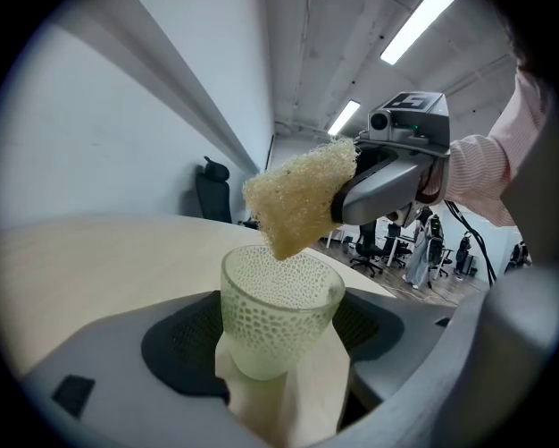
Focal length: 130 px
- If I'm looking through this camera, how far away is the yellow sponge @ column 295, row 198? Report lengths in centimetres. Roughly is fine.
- 7 centimetres
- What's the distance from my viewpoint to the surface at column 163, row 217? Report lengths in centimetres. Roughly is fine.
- 47 centimetres
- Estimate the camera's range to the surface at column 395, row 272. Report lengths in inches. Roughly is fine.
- 88 inches
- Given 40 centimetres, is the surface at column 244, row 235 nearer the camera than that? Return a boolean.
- false
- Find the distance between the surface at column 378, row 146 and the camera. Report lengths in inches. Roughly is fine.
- 4 inches
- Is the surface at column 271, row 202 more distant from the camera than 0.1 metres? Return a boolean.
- false
